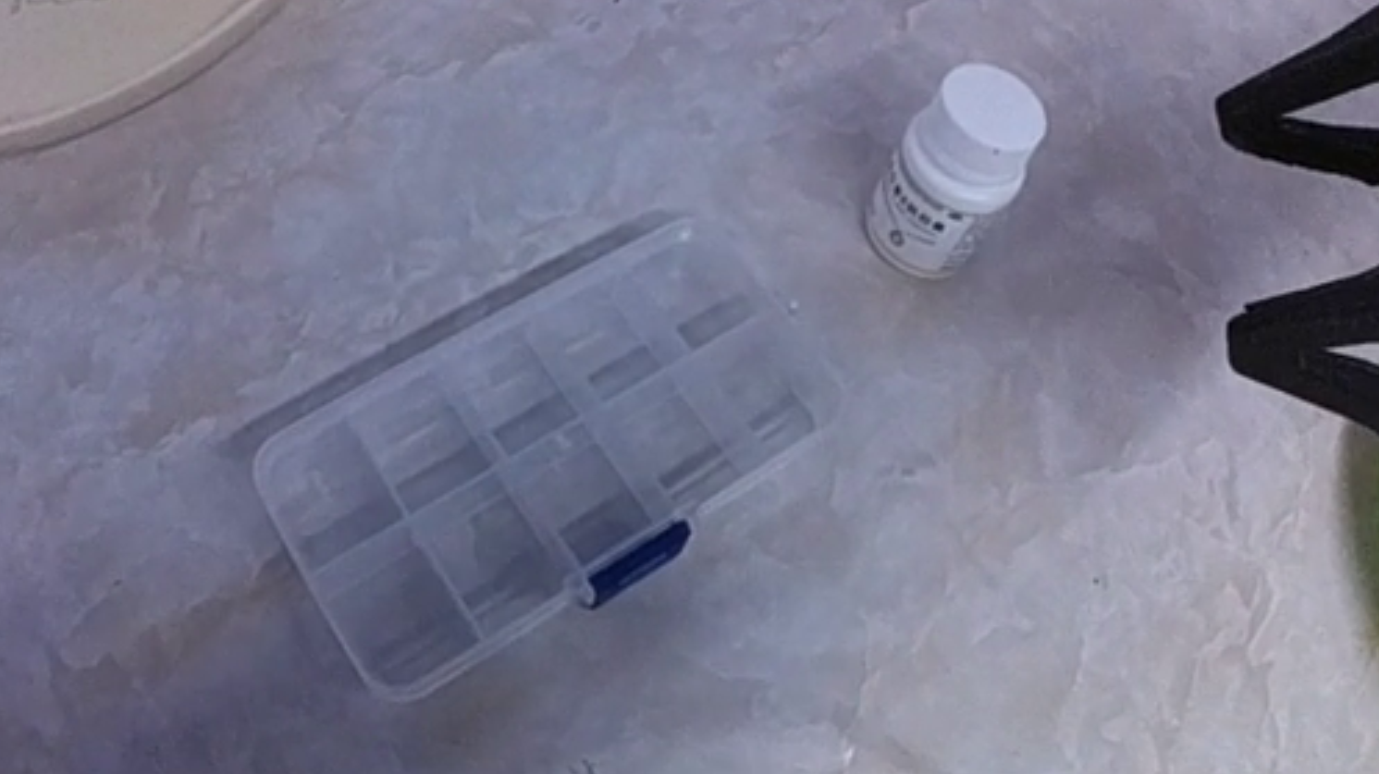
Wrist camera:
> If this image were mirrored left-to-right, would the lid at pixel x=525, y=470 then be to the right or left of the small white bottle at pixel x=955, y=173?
right
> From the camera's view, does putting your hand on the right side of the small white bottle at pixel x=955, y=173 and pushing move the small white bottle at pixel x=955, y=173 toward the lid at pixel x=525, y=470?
yes
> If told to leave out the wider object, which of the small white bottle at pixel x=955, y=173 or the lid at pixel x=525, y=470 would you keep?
the small white bottle
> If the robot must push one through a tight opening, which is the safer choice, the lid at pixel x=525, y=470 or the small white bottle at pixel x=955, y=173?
the small white bottle
